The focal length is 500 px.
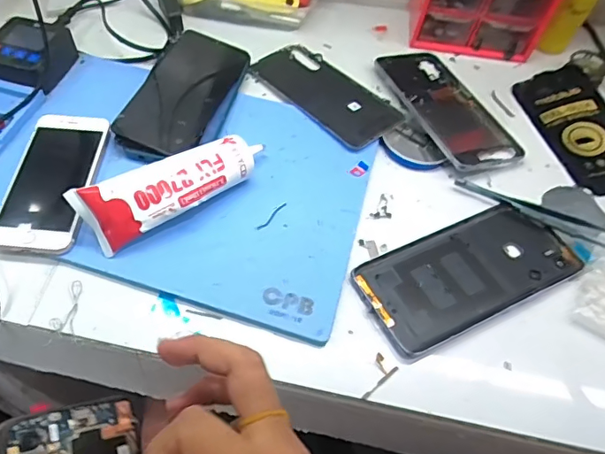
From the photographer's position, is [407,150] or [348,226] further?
[407,150]

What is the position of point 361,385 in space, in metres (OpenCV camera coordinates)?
(0.039, 0.109, 0.350)

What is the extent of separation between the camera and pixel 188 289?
36.1 centimetres

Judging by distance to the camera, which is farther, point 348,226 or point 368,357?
point 348,226

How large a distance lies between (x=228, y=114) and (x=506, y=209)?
25.9 centimetres

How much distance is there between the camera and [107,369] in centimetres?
43.1

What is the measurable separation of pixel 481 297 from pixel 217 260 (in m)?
0.200

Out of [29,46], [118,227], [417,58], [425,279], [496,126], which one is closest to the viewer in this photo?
[118,227]

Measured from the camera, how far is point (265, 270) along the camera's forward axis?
375mm

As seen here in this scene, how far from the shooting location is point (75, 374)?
0.429 meters

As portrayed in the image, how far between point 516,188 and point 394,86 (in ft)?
0.495

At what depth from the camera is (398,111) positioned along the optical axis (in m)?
0.498

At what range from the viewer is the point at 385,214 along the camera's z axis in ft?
1.406

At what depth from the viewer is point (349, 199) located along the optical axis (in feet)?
1.407

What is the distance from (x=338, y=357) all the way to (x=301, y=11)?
39.0cm

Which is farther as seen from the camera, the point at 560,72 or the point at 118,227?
the point at 560,72

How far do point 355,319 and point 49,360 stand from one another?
0.898ft

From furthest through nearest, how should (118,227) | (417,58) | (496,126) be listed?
(417,58)
(496,126)
(118,227)

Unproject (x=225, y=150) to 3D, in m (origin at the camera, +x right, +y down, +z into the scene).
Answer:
(-0.062, -0.062, 0.392)

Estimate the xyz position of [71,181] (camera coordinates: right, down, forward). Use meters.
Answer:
(-0.212, -0.041, 0.433)

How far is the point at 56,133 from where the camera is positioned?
0.422m

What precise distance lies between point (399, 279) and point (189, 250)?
0.535 ft

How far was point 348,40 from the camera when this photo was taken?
1.907 ft
